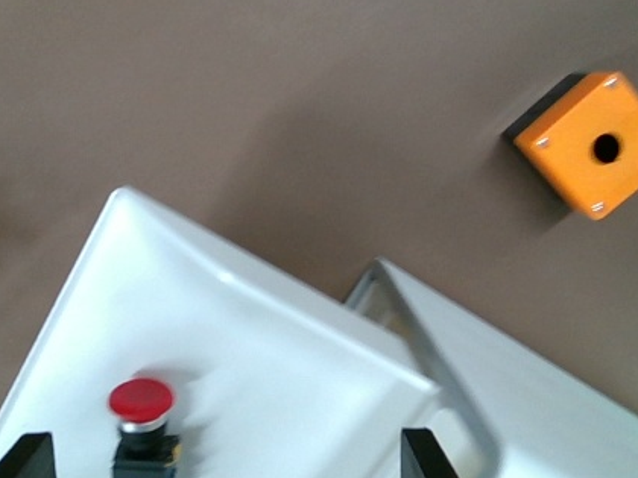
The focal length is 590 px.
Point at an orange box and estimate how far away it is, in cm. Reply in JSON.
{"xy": [591, 134], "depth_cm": 40.6}
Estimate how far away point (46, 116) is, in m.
0.48
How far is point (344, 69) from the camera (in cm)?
46.0
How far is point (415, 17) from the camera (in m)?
0.45
